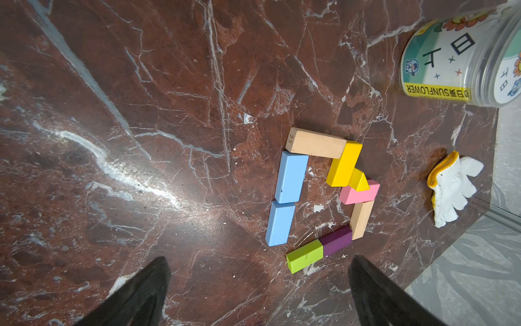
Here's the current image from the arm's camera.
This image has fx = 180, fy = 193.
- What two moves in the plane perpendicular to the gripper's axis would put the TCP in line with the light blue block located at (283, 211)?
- Right 30 millimeters / down 70 millimeters.
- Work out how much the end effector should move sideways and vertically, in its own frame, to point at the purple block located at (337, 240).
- Right 131 millimeters / down 160 millimeters.
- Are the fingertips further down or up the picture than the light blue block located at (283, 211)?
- Down.
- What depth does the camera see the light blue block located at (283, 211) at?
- 235 millimeters.
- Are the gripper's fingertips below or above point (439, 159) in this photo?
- Below.
